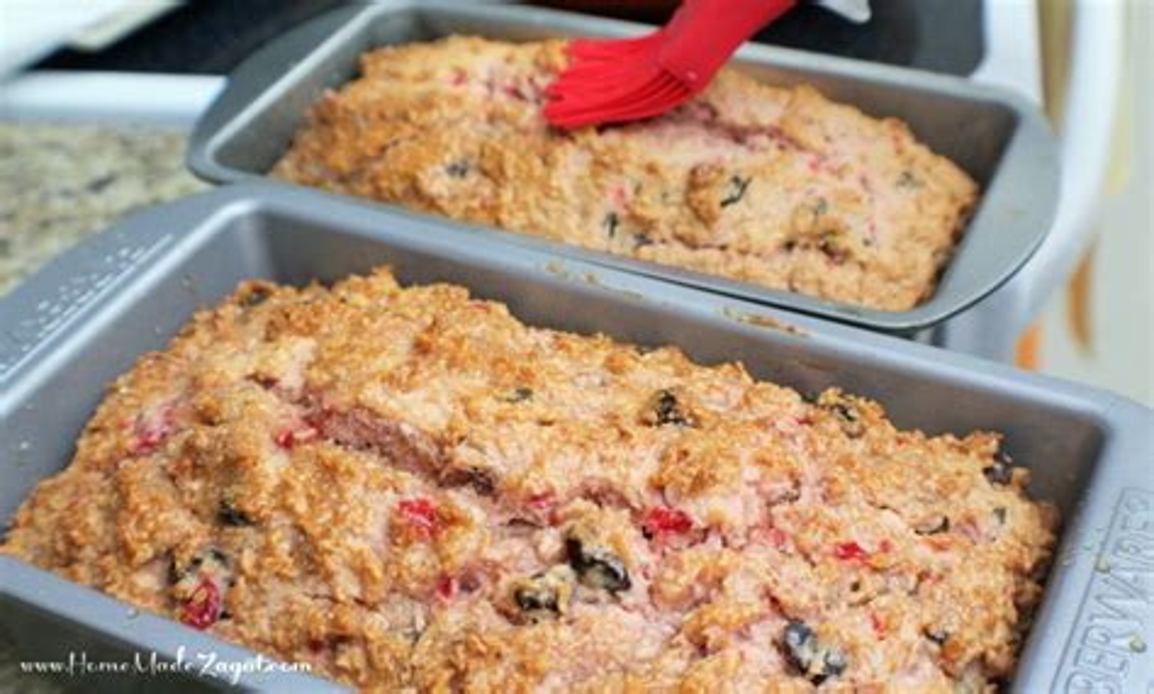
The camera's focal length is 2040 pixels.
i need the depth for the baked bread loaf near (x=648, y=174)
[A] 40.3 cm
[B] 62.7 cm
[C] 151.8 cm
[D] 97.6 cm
B
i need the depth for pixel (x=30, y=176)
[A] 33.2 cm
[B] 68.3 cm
B
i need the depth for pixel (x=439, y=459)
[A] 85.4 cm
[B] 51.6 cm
B
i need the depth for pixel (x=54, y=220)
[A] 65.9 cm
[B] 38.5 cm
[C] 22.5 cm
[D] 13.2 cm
A
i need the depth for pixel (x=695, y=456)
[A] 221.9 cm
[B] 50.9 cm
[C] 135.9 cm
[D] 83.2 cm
B
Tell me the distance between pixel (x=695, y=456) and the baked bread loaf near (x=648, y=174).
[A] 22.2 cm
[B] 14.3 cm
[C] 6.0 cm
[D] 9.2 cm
B
